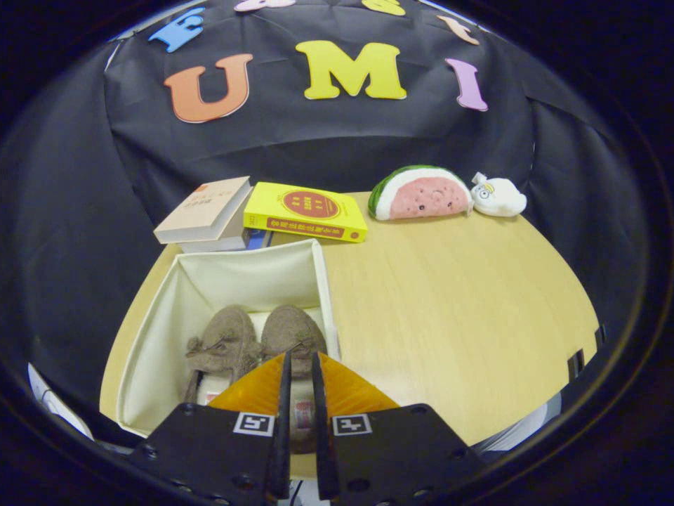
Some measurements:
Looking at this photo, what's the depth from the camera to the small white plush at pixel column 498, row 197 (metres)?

0.535 metres

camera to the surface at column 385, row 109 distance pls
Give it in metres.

0.619 metres

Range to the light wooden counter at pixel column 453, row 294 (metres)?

0.380 metres

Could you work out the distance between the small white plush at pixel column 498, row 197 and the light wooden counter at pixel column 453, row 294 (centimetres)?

42.0 centimetres

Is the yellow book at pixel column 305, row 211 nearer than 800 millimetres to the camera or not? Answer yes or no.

yes

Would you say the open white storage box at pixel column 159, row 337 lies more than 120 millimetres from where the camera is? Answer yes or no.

yes

